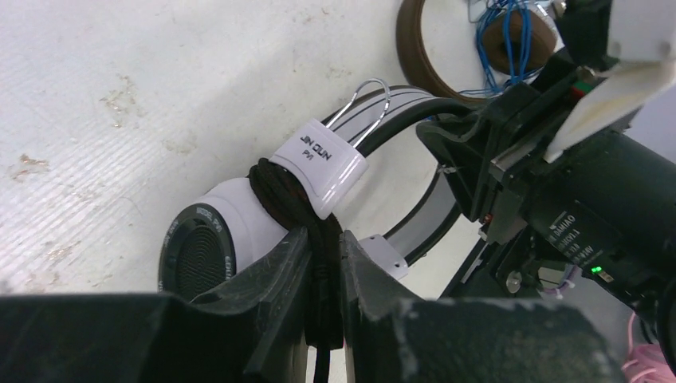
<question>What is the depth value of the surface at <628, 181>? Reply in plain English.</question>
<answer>About 13.5 cm.</answer>
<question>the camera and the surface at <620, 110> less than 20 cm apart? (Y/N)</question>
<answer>Y</answer>
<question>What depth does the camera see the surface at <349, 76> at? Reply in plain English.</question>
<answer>Roughly 33.1 cm.</answer>
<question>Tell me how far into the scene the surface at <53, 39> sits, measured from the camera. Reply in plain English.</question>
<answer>Roughly 22.3 cm.</answer>
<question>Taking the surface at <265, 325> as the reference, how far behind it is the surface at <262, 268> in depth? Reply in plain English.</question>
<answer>Around 3.0 cm deeper.</answer>
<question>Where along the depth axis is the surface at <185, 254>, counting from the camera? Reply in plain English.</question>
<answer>That's 17.9 cm.</answer>
